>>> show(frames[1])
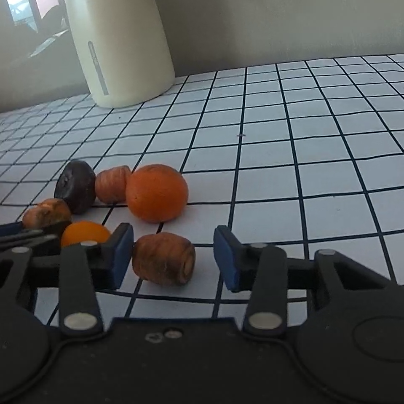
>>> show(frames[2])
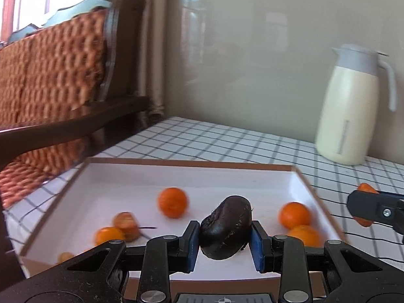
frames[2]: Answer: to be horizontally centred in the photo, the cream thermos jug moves left.
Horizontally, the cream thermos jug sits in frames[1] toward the left.
